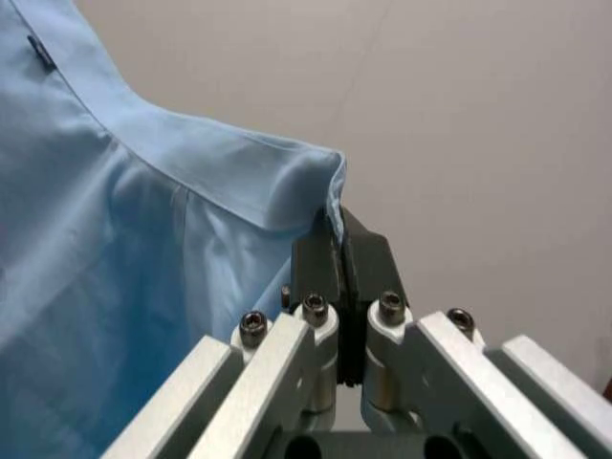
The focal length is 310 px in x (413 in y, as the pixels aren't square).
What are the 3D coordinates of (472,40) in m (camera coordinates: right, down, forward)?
(0.428, -0.362, 0.777)

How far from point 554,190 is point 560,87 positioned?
0.186 metres

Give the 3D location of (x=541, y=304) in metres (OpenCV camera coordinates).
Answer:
(0.510, 0.117, 0.658)

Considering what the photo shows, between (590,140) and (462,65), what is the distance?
0.299 m

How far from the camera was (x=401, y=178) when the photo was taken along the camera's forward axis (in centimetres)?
78.8

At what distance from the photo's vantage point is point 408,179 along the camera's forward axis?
0.782 metres

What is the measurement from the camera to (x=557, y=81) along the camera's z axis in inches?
27.85

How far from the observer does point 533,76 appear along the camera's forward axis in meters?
0.725

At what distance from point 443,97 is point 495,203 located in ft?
0.776

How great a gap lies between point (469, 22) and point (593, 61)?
270 millimetres

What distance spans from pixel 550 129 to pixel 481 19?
0.267 metres

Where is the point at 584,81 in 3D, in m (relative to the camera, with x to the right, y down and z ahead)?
(0.632, -0.253, 0.690)

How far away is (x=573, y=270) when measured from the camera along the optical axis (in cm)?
64.8

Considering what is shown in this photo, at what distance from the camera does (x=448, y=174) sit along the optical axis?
753 mm

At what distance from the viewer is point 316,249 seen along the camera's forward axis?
4.60 inches

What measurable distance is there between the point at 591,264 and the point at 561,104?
0.275 metres

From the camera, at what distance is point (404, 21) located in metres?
0.830

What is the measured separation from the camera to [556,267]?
659mm
